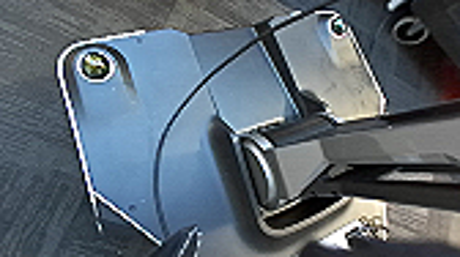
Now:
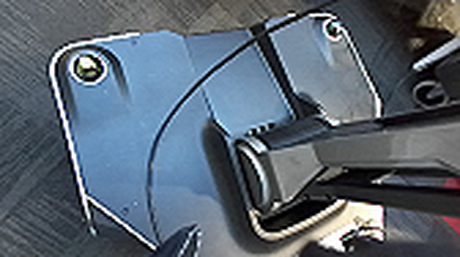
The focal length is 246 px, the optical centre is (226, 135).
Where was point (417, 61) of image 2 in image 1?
[390, 1]
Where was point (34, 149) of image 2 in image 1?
[49, 202]
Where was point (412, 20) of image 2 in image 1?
out of view
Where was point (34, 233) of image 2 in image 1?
out of view
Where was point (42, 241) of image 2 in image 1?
out of view
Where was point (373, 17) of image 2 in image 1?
out of view
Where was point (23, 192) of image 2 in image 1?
[54, 246]
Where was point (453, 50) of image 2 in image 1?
out of view
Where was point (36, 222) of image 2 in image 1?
out of view
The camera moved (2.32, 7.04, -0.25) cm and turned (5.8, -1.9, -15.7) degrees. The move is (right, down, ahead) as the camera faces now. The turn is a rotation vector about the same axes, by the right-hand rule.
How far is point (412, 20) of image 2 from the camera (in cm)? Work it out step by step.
Same point in image 1: out of view, so can't triangulate
Estimated depth ≈ 121.4 cm
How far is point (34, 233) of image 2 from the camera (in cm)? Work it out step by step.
Same point in image 1: out of view, so can't triangulate
Estimated depth ≈ 57.0 cm
